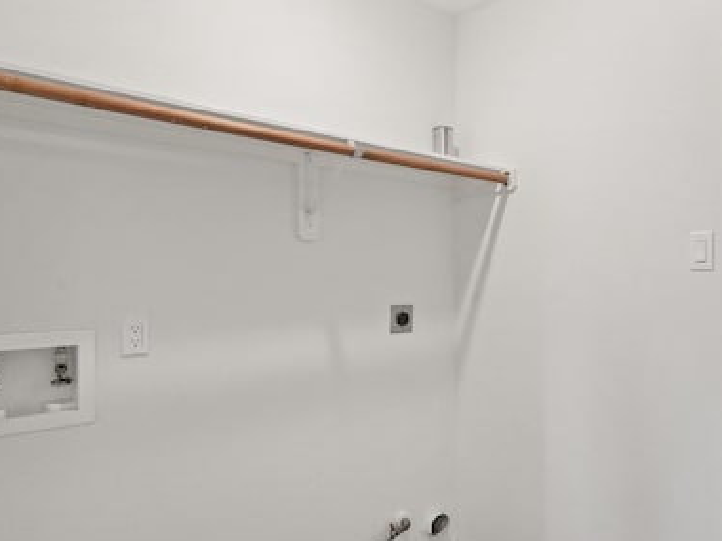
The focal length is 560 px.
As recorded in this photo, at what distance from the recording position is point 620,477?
177 centimetres

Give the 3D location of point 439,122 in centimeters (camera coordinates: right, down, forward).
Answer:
(35, -64, 238)

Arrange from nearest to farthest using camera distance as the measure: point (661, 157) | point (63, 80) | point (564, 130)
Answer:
point (63, 80) → point (661, 157) → point (564, 130)

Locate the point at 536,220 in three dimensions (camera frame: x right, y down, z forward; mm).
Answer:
(678, -194, 2054)

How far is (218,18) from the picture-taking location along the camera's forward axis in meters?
1.86

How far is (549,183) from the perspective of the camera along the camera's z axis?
6.58 feet

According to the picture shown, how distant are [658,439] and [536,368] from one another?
52 cm

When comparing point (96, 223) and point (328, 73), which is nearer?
point (96, 223)

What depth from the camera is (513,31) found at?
2.15 m

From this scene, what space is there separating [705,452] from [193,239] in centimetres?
168

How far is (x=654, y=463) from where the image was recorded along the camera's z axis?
5.46ft

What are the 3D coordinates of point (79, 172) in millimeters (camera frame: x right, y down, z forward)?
(-735, -263, 1620)

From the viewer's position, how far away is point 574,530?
192cm

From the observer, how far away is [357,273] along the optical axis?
6.96 ft

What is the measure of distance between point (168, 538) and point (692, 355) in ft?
5.44

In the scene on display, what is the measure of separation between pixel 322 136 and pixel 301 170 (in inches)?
9.4

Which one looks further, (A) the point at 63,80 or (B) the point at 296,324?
(B) the point at 296,324

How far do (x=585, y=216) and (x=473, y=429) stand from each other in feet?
3.40

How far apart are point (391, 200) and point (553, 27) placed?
89 centimetres

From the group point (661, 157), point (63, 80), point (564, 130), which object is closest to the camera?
point (63, 80)

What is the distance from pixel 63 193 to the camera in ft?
5.24

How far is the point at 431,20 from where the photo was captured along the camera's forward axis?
236 centimetres
